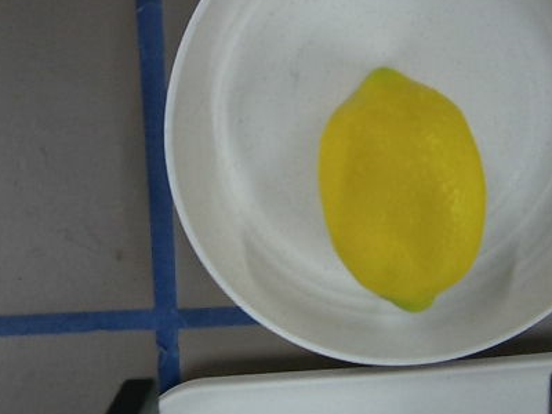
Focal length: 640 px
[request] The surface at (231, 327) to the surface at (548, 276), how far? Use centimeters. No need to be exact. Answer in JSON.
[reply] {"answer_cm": 14}
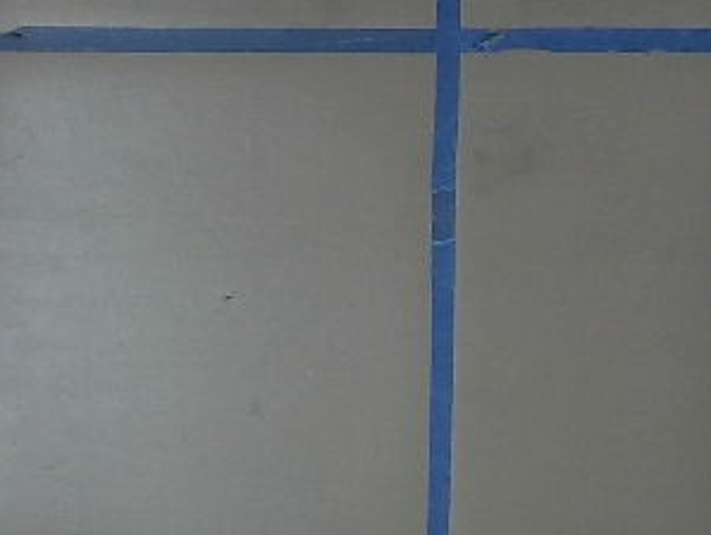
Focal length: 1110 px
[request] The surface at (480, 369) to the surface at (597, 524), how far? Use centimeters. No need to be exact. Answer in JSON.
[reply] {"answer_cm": 9}
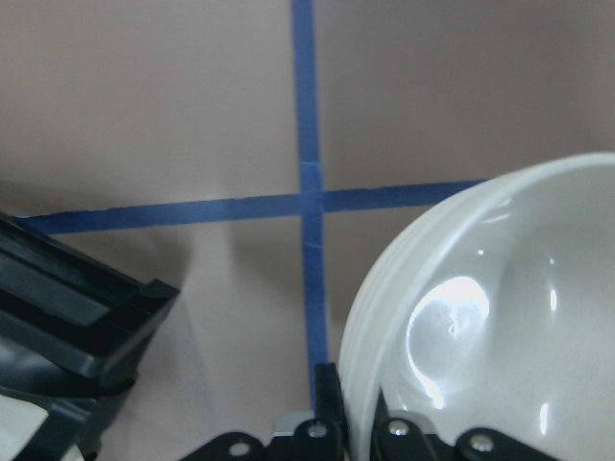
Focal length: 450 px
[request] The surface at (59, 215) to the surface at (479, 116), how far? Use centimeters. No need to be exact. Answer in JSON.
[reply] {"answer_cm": 20}
